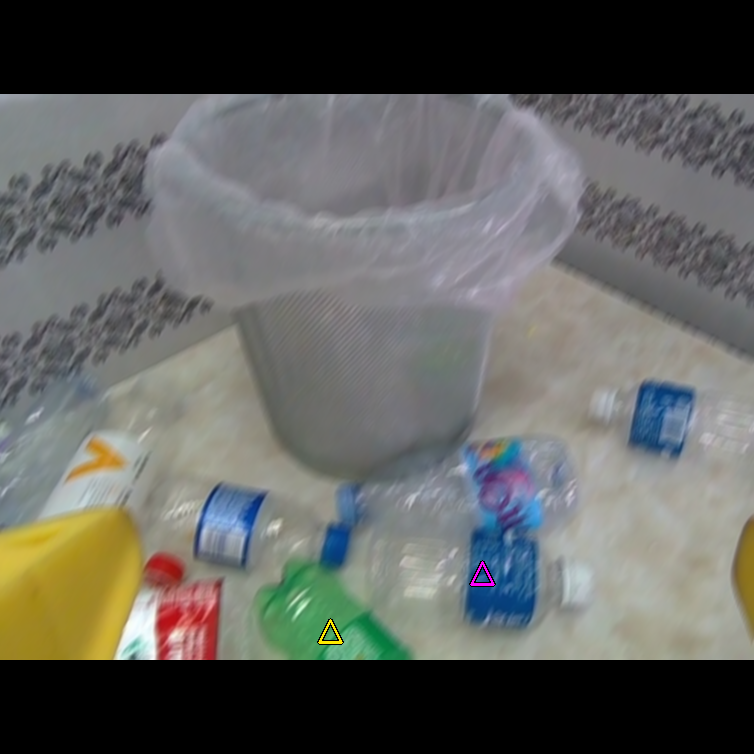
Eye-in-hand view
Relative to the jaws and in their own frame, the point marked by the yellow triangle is 2.7 inches left, 10.7 inches down and 7.3 inches forward.
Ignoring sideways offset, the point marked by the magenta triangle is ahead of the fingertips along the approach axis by 8.9 inches.
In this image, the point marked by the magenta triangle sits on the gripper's right.
